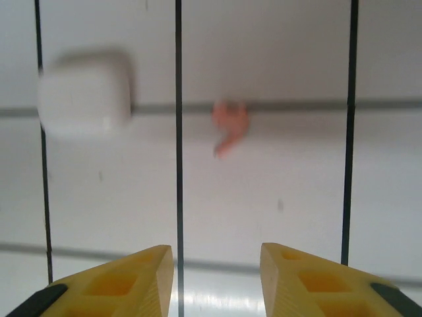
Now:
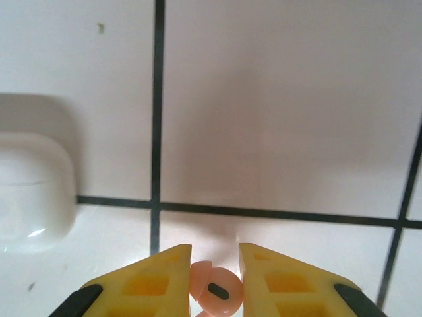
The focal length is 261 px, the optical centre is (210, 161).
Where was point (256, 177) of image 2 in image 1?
[243, 77]
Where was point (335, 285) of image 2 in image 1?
on the gripper
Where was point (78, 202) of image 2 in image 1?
[132, 111]
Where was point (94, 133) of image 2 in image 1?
[142, 61]
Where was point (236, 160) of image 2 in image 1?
[229, 67]
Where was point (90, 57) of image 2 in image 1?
[140, 16]
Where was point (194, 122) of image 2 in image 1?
[201, 45]
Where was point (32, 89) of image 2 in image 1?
[107, 40]
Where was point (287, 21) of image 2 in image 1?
out of view
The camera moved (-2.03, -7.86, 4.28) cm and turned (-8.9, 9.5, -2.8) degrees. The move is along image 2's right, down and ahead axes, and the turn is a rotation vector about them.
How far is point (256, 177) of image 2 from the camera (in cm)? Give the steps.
In image 1: (243, 77)
Lens distortion: small
With the camera's turn undone = (243, 77) rotated by (8.9, -9.5, 2.8) degrees = (206, 31)
Parallax in y = 31 - 177 = -146 px
Pixels from centre = 31 - 161 = -130 px
Depth = (focal length * move down - pixels from centre * move ahead) / parallax = (261 * (-7.86) - (-130) * 4.28) / (-146) = (-2051.46 - (-556.4)) / (-146) = -1495.06 / (-146) = 10.2 cm
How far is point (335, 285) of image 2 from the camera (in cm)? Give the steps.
In image 1: it moves with the camera, so can't triangulate
Estimated depth ≈ 6.2 cm
